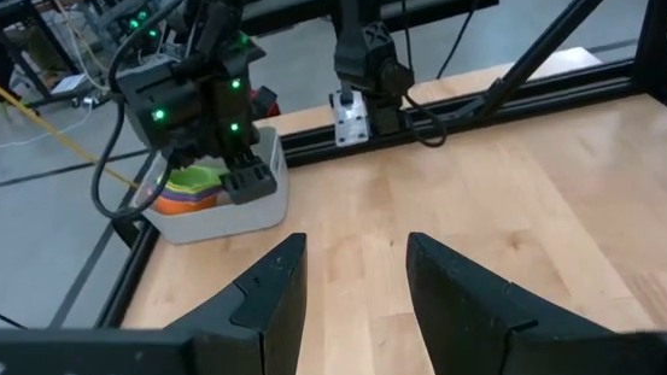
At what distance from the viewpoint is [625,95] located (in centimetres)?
55.4

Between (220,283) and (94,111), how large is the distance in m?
3.71

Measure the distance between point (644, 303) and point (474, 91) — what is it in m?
0.41

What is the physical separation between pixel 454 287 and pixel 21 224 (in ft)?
9.63

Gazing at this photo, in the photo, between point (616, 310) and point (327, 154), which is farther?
point (327, 154)

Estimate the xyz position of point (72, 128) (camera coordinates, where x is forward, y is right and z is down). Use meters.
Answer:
(3.264, -2.242, -0.509)

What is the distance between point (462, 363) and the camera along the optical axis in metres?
0.07

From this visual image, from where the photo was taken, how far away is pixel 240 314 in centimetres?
6.2

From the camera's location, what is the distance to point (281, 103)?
255.5 cm

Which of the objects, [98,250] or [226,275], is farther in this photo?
[98,250]

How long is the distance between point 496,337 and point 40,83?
466.8 cm

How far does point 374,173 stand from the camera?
55.9cm

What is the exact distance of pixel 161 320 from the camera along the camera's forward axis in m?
0.45

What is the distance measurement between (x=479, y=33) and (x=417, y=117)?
2588 mm

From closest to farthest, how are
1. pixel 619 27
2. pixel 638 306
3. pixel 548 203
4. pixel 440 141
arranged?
pixel 638 306 < pixel 548 203 < pixel 440 141 < pixel 619 27

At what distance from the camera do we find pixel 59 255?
1964mm

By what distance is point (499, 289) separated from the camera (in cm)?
7.3

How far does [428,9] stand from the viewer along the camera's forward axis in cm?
86.4

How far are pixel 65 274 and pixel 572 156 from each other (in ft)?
7.01

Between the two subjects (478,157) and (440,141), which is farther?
(440,141)

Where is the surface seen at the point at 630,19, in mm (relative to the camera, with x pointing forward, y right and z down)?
(2429, 1810, -1024)

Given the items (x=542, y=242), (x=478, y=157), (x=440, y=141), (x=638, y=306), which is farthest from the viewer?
(x=440, y=141)

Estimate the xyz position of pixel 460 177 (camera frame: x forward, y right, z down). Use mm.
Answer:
(512, 164, -12)
